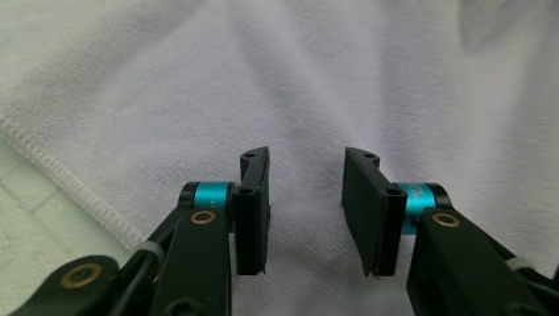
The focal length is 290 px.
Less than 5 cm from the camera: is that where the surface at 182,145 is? No.
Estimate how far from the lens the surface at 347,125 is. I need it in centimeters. Relative to the camera, the surface at 347,125 sits at a depth of 11.9 cm.
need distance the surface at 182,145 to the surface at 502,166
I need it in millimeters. Straight-line distance, the surface at 182,145 to the surface at 502,166: 123 mm.
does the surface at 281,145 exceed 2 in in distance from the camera Yes.
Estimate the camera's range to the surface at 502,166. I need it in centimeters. The surface at 502,166 has a depth from the camera of 10.9 cm.
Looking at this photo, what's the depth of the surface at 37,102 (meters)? The distance between the lens and the surface at 37,102 is 0.137 m.
